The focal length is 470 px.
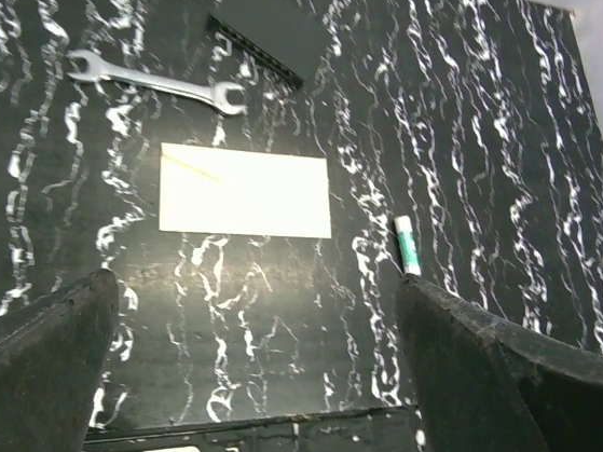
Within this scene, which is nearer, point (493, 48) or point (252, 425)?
point (252, 425)

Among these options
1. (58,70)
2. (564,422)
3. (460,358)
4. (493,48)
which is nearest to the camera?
(564,422)

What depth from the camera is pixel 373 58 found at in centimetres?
73.4

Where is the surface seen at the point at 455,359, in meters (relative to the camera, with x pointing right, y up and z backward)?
(0.034, -0.030, -0.108)

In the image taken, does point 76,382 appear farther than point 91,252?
No

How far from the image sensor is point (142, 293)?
508 millimetres

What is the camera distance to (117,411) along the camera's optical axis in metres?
0.467

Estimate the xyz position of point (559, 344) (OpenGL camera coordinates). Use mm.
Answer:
(51, -23, -96)

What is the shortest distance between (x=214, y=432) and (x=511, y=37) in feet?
2.728

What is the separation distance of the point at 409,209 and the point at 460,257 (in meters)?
0.102

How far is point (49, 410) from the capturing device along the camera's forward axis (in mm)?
98

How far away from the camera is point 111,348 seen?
1.575 feet

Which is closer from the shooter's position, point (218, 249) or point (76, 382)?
point (76, 382)

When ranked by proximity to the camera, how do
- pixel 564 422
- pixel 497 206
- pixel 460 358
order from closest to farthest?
1. pixel 564 422
2. pixel 460 358
3. pixel 497 206

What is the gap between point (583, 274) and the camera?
77.9 cm

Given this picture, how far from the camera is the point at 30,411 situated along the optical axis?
90mm

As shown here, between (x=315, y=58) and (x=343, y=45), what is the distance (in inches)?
3.32

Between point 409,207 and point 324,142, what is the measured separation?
0.154 metres

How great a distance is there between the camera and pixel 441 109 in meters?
0.759

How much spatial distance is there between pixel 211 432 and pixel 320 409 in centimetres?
13.1

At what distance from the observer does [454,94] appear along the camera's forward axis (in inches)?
30.66

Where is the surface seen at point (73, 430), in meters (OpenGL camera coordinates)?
(-0.057, -0.051, -0.112)

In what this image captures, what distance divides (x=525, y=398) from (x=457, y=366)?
0.088 feet
